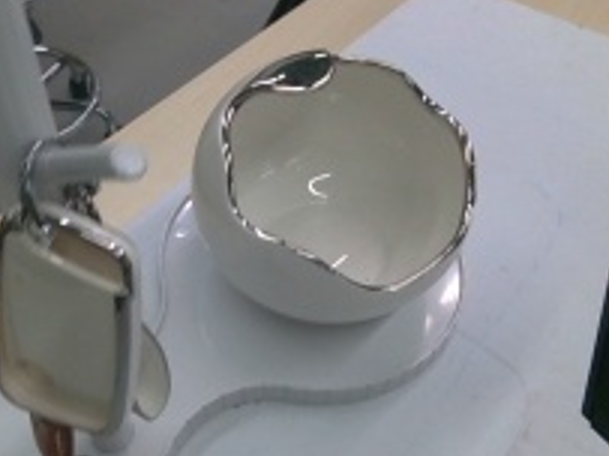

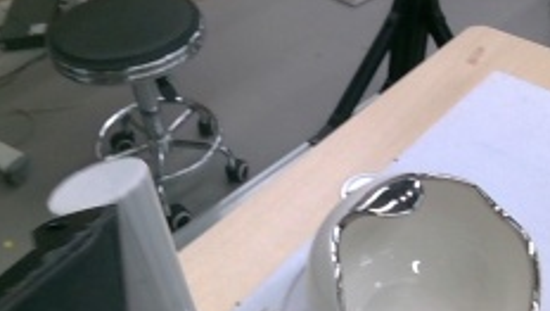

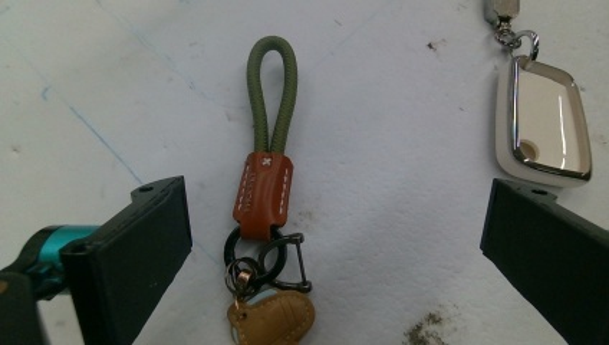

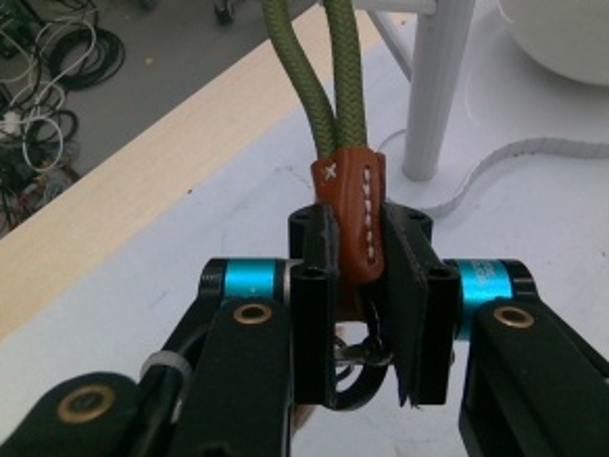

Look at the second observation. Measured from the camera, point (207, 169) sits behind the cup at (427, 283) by 42.4 inches.
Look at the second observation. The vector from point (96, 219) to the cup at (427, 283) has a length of 11.8 inches.
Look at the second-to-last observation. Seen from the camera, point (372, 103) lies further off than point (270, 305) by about 1.6 inches.
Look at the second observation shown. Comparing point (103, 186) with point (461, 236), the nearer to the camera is point (103, 186).
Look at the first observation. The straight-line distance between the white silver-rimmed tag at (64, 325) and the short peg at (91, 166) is 2.3 inches.
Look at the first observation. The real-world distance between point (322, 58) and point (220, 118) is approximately 2.1 inches.
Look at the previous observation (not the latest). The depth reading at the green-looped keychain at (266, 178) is 5.5 inches.
